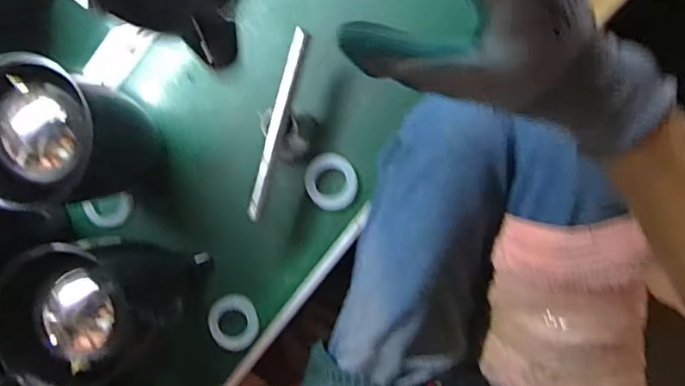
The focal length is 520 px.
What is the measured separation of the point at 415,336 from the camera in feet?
1.664

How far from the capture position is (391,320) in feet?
1.652

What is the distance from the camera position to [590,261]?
44.0cm

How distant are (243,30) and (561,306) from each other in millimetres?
450

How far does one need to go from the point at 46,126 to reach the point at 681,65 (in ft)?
2.732

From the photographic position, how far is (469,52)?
24.3 cm

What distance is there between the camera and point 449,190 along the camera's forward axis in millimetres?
459

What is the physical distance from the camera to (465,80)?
25.0cm

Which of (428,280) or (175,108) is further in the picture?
(175,108)

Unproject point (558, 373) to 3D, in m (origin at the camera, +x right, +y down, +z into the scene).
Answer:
(0.201, 0.167, 0.479)

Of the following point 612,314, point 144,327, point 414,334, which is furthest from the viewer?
point 144,327

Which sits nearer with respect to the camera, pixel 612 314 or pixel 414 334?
pixel 612 314

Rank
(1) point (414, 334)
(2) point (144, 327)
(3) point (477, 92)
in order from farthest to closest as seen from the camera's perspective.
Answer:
(2) point (144, 327) > (1) point (414, 334) > (3) point (477, 92)

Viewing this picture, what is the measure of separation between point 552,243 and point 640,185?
0.160m

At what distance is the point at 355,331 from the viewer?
537 mm

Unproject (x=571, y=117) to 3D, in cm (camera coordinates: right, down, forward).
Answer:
(11.5, -3.8, 26.0)

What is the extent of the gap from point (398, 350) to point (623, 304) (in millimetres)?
207

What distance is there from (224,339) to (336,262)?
16.0cm

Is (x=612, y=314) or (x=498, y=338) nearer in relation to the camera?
(x=612, y=314)

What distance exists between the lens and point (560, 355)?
474 millimetres

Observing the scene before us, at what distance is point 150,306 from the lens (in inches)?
21.99

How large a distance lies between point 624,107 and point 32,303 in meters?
0.490

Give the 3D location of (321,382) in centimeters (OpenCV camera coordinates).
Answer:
(-2.3, 20.7, 56.4)
